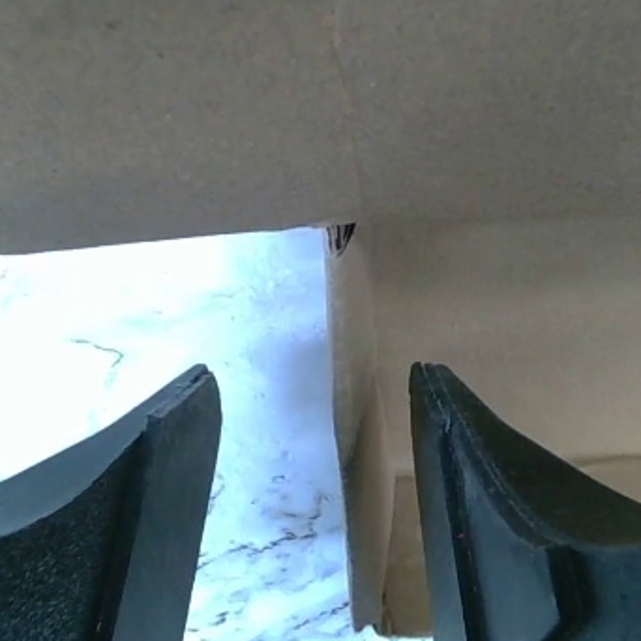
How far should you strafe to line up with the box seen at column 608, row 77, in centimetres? right: 3.2 centimetres
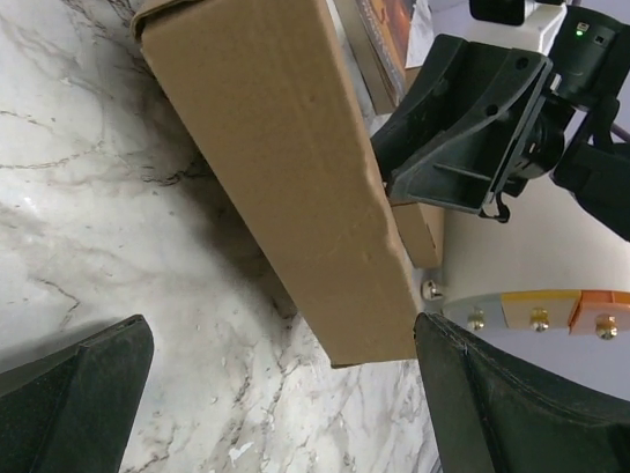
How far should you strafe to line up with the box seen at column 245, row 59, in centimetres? left: 0.9 centimetres
